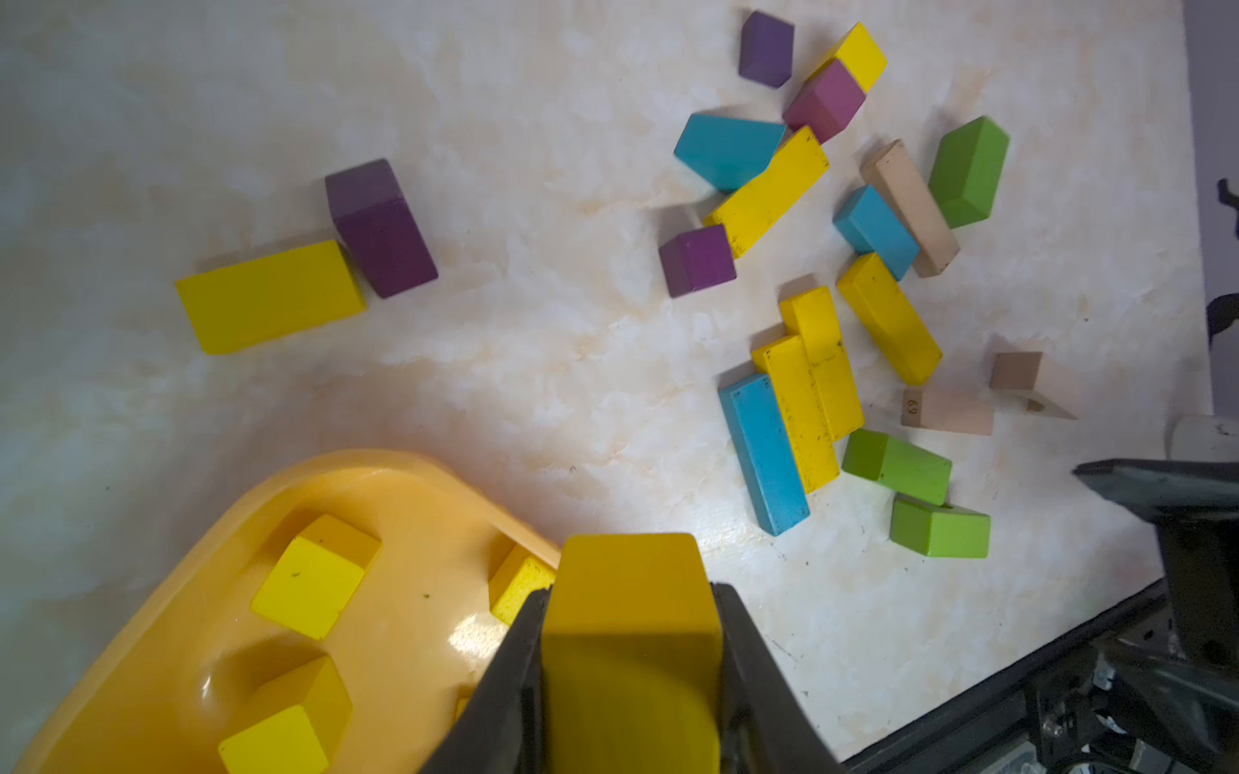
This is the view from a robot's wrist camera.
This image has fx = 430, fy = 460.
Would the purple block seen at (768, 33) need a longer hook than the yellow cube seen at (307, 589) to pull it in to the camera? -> yes
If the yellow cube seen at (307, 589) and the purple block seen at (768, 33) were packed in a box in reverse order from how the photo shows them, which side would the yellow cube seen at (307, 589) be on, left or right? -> right
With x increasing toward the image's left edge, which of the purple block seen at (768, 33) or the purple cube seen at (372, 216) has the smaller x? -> the purple block
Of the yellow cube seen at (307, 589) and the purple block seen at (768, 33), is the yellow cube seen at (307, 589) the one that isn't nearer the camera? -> no
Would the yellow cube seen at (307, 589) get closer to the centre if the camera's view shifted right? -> no
